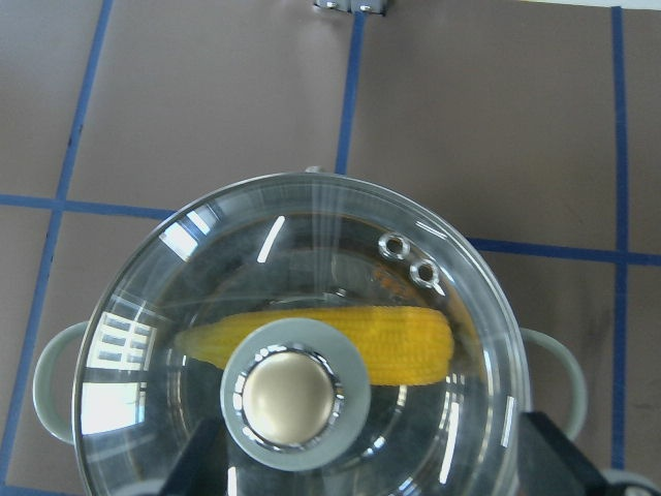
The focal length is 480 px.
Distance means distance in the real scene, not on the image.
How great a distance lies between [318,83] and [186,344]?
0.848 feet

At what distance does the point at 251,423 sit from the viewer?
19.7 cm

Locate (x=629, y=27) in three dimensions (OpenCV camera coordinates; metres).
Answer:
(0.269, -0.200, 0.435)

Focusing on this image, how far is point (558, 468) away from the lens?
11.9 cm

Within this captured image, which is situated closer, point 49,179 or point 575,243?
point 575,243

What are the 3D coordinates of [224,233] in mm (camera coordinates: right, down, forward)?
(-69, -7, 293)

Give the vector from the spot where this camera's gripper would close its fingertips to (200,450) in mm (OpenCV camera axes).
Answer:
(-46, -7, -37)

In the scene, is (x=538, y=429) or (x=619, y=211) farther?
(x=619, y=211)

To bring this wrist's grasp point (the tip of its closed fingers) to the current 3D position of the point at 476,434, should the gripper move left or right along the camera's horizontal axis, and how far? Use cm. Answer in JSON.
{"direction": "right", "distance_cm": 6.7}

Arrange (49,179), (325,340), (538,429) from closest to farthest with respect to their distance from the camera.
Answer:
(538,429) → (325,340) → (49,179)

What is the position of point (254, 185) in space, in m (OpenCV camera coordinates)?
(-0.048, -0.035, 0.279)

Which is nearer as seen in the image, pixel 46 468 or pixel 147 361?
pixel 147 361

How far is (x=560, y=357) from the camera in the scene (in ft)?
0.864

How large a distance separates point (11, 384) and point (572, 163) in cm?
50.8

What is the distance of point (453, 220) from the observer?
1.328 ft

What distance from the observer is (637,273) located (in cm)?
39.1

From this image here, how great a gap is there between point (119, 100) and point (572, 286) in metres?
0.430

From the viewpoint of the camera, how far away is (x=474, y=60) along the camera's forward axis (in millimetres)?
433

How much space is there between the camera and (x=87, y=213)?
1.371ft

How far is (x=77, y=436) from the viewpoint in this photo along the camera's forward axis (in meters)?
0.250

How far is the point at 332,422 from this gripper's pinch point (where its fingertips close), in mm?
42

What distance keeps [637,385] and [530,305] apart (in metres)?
0.102

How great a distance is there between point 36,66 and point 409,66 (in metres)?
0.350

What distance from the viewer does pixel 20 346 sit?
0.398 metres

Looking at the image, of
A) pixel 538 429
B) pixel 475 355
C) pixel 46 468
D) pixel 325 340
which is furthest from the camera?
pixel 46 468

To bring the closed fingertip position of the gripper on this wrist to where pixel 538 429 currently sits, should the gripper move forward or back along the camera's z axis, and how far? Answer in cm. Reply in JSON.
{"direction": "back", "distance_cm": 2.8}

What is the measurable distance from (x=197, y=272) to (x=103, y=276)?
157mm
